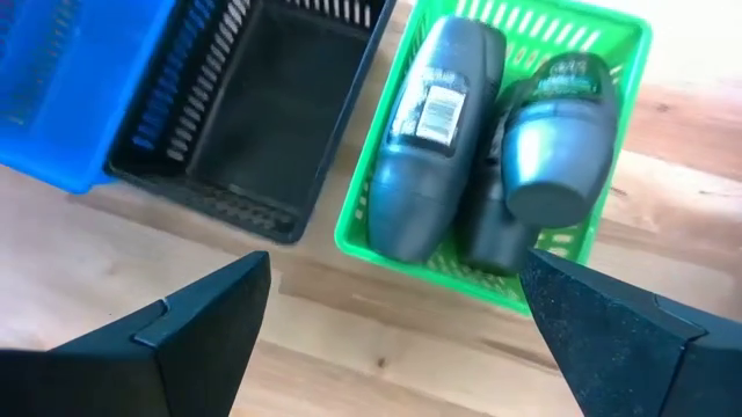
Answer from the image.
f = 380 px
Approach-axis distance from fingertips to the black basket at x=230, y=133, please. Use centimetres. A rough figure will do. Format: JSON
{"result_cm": 15}
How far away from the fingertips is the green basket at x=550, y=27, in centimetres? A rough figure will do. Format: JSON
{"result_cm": 17}
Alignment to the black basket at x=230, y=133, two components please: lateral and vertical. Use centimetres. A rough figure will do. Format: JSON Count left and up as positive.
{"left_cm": 10, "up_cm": 2}
